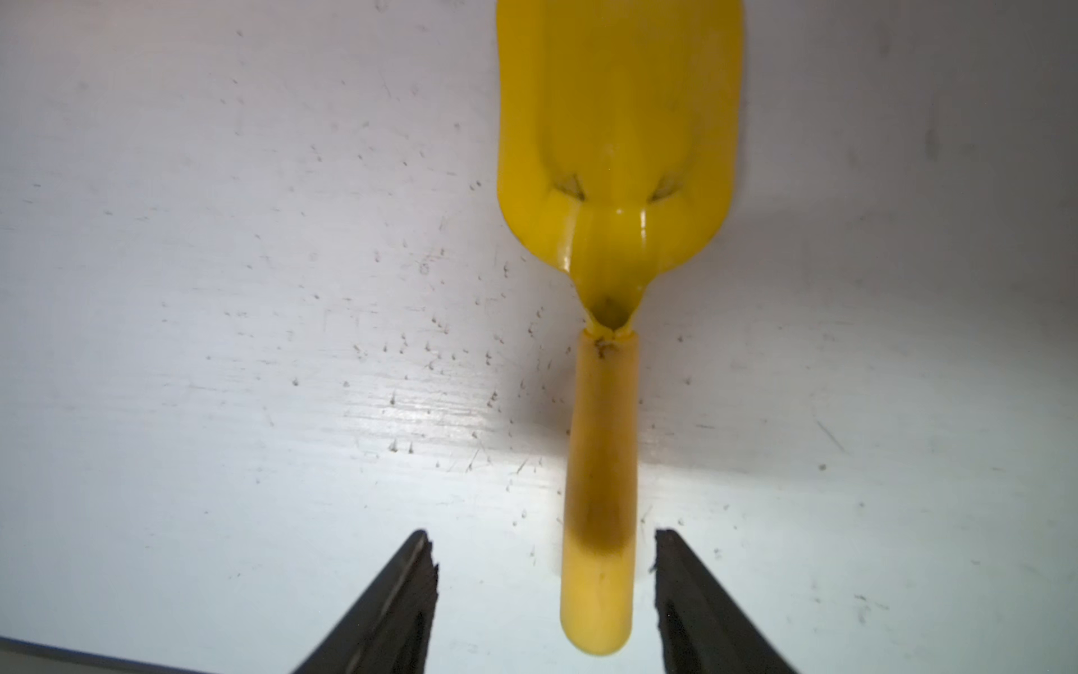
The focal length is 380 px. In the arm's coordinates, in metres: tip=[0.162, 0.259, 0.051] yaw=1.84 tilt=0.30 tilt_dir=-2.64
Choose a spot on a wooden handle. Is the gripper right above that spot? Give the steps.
Wooden handle: pixel (601, 481)
Going straight down, the gripper lands at: (549, 463)
Error right in the image ≈ 0.016 m
Error up in the image ≈ 0.009 m, ignoring height (the point only appears below the landing spot because of the viewpoint)
Image right, in the arm's axes = (cos(yaw), sin(yaw)) = (cos(1.84), sin(1.84)) = (-0.266, 0.964)
Image up, in the arm's axes = (-sin(yaw), cos(yaw)) = (-0.964, -0.266)
Move = error right × image right + error up × image up = 0.016 × (-0.266, 0.964) + 0.009 × (-0.964, -0.266) = (-0.013, 0.013) m
Goal = tip + move = (0.162, 0.259) + (-0.013, 0.013) = (0.149, 0.272) m
Length of the move = √((-0.013)² + 0.013²) = 0.018 m
Lined up (within 0.02 m)? 0.018 < 0.02, so yes
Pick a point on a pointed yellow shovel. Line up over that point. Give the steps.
Pointed yellow shovel: pixel (619, 73)
Going straight down, the gripper lands at: (549, 463)
Error right in the image ≈ 0.018 m
Error up in the image ≈ 0.109 m
Image right, in the arm's axes = (cos(yaw), sin(yaw)) = (cos(1.84), sin(1.84)) = (-0.266, 0.964)
Image up, in the arm's axes = (-sin(yaw), cos(yaw)) = (-0.964, -0.266)
Move = error right × image right + error up × image up = 0.018 × (-0.266, 0.964) + 0.109 × (-0.964, -0.266) = (-0.110, -0.012) m
Goal = tip + move = (0.162, 0.259) + (-0.110, -0.012) = (0.052, 0.247) m
Length of the move = √((-0.110)² + (-0.012)²) = 0.111 m
Lined up already (within 0.02 m)? 0.111 ≥ 0.02, so no
